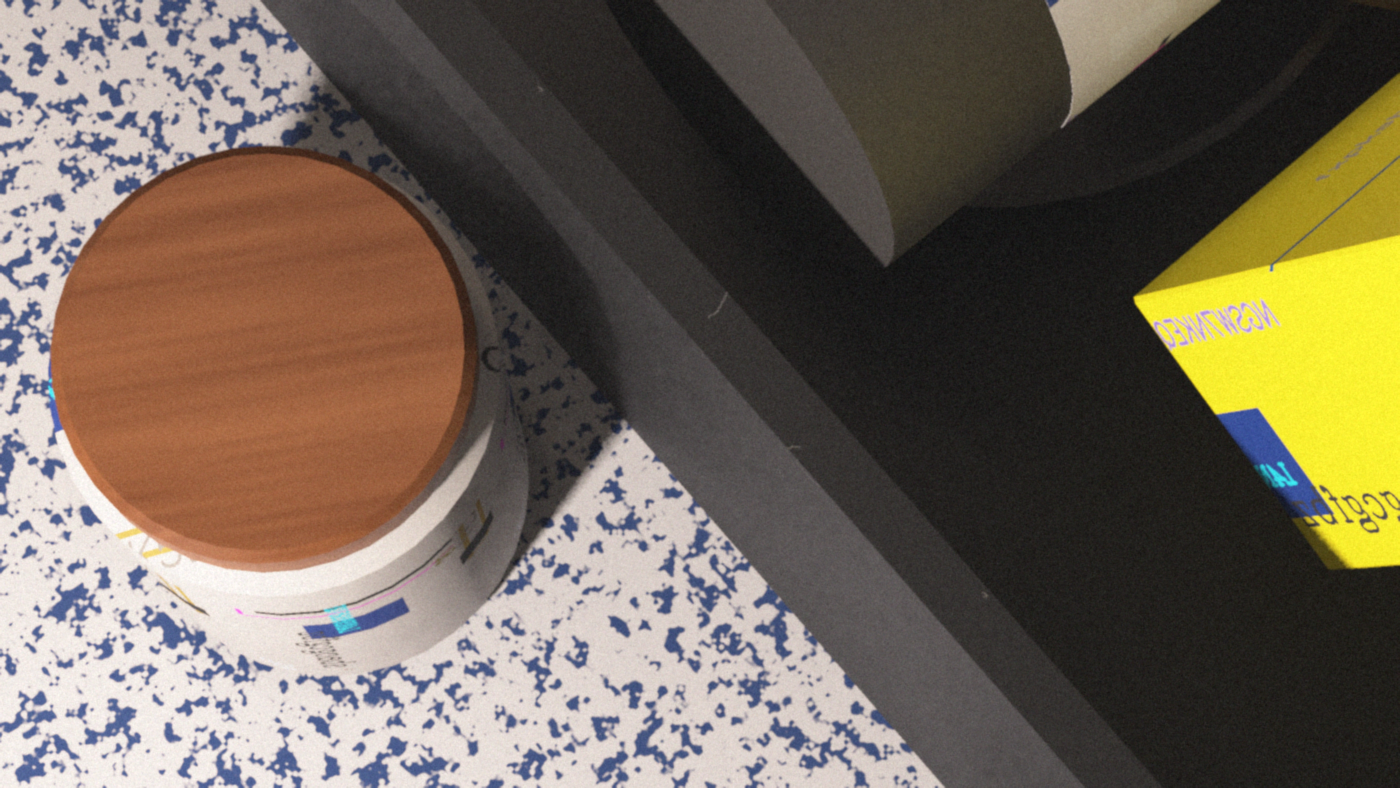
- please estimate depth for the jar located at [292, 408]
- 0.719m.
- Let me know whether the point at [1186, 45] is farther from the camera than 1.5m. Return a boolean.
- False
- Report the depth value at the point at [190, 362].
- 0.720m.
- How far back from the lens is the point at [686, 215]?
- 0.870m.
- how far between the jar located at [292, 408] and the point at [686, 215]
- 0.170m.
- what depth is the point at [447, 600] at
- 0.811m.
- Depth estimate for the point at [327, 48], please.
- 0.840m.
